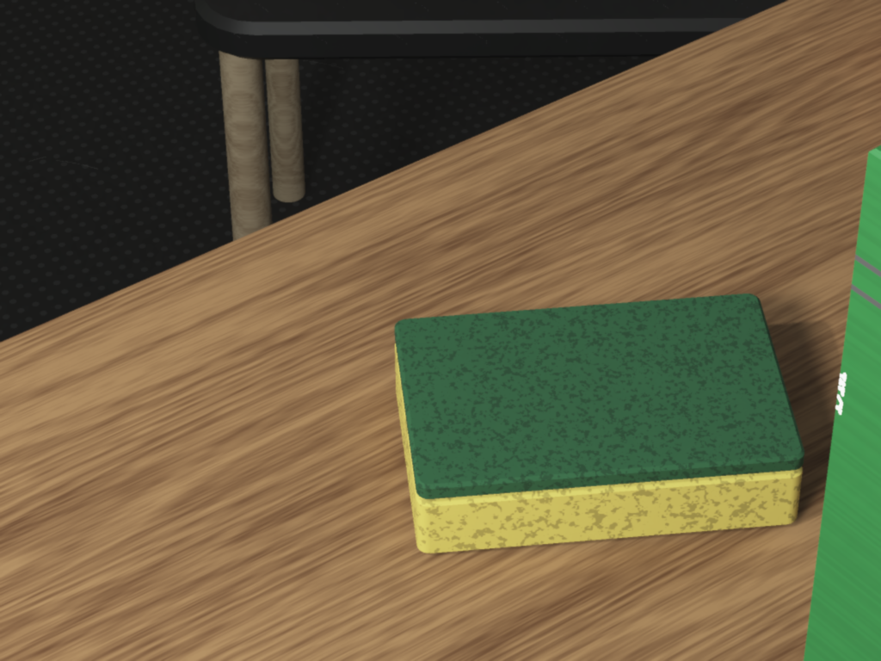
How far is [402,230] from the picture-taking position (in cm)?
88.0

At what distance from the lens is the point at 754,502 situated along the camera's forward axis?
0.769m

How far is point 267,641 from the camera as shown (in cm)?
74.7

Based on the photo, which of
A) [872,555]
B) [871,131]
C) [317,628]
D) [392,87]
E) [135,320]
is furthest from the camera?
[392,87]

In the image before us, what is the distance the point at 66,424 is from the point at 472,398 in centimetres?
12.8

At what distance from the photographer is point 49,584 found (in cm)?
76.4

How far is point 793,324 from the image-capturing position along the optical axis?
0.844 meters

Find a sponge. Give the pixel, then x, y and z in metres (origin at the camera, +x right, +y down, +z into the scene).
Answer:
[594, 423], at (0.044, 0.027, 0.770)

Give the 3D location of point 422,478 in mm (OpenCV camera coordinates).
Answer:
(-5, 42, 754)

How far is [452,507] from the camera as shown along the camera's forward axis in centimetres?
75.8

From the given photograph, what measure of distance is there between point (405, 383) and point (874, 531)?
310 millimetres

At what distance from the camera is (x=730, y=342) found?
2.609 feet

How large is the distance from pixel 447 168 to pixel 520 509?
0.588 feet

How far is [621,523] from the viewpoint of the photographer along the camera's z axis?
0.769 meters

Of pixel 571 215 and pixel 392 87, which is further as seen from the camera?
pixel 392 87

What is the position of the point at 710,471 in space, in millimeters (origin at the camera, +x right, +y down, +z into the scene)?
(76, 40, 759)

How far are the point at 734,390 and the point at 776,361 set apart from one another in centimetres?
1.8
